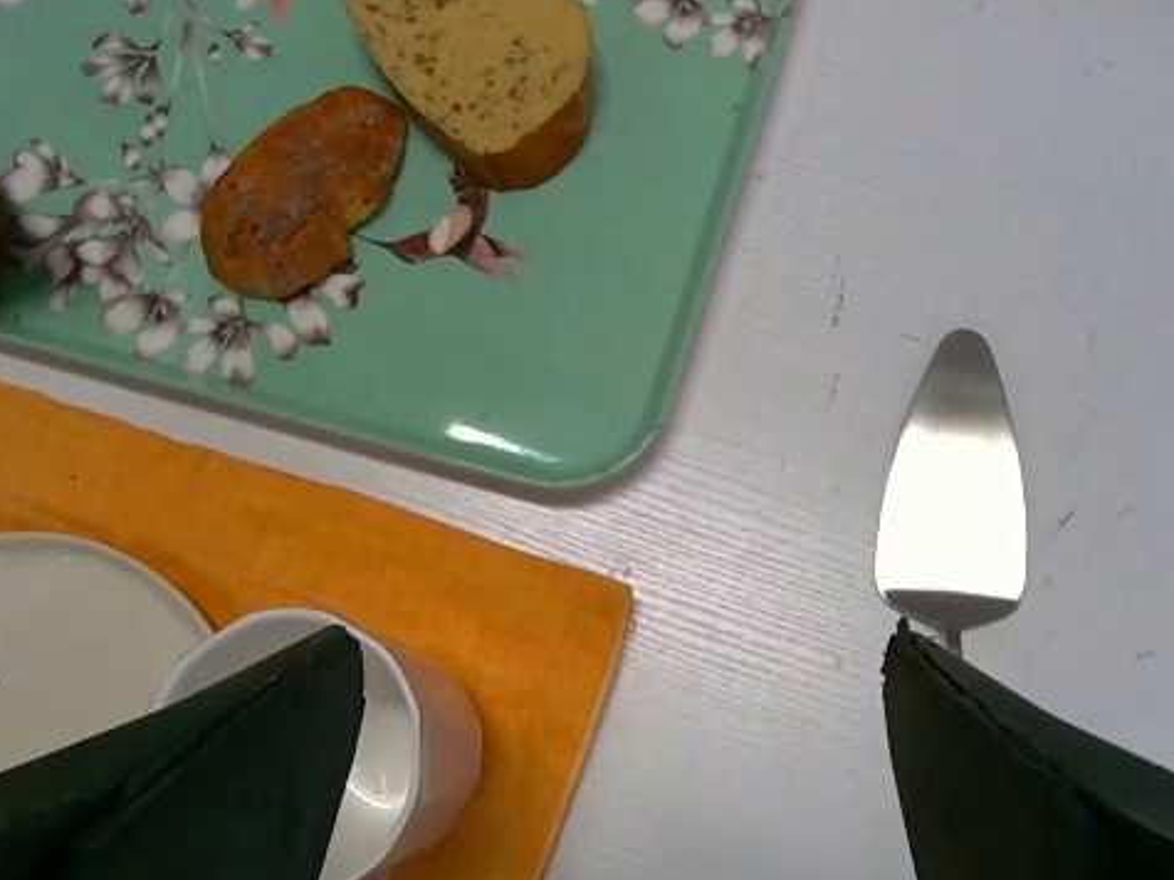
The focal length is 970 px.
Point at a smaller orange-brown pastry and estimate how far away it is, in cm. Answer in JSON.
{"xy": [320, 171], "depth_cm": 41.0}
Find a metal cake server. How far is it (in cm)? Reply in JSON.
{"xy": [950, 530], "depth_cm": 38.7}
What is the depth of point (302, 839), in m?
0.126
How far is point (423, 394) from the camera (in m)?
0.404
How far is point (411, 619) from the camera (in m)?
0.383
